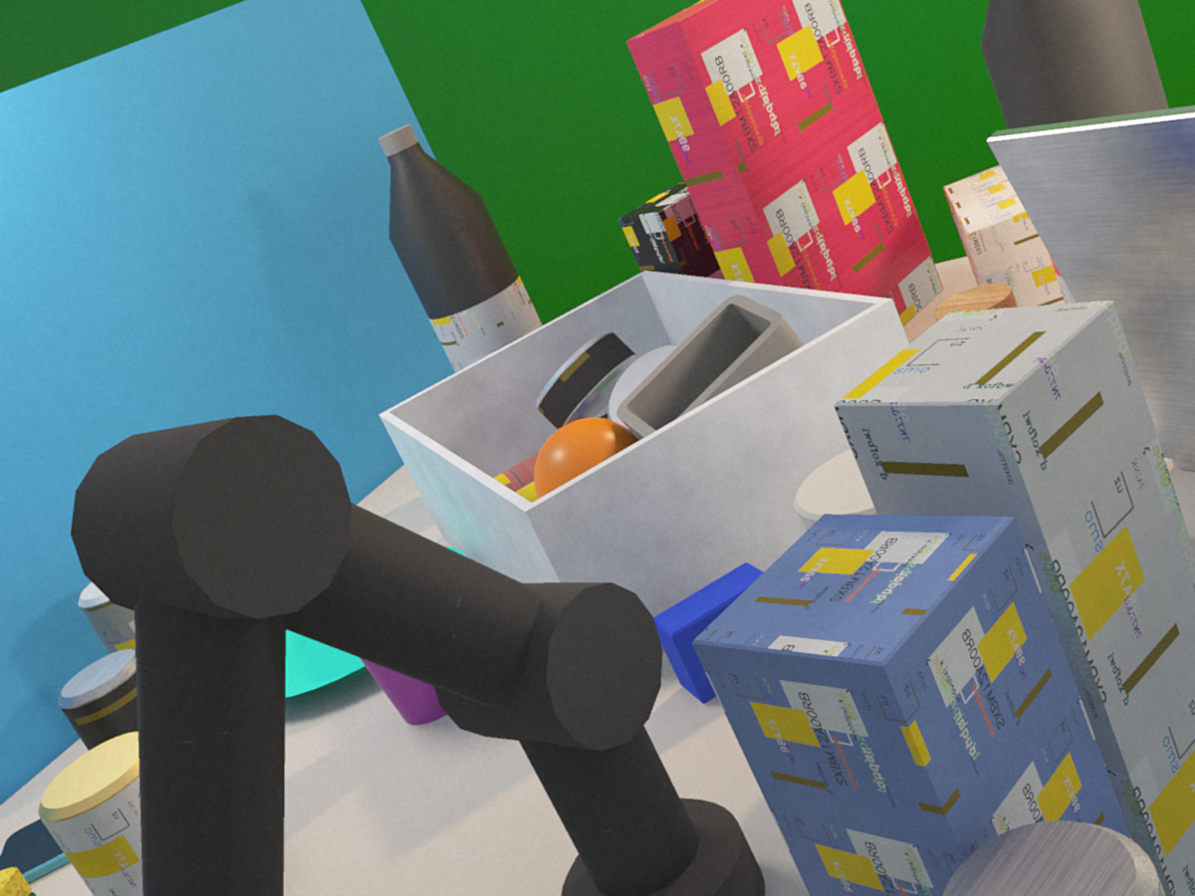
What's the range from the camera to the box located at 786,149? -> 41.2in
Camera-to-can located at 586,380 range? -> 40.5in
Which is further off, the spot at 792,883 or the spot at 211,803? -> the spot at 792,883
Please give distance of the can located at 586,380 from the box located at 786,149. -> 9.3in
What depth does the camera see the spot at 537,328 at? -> 47.2in
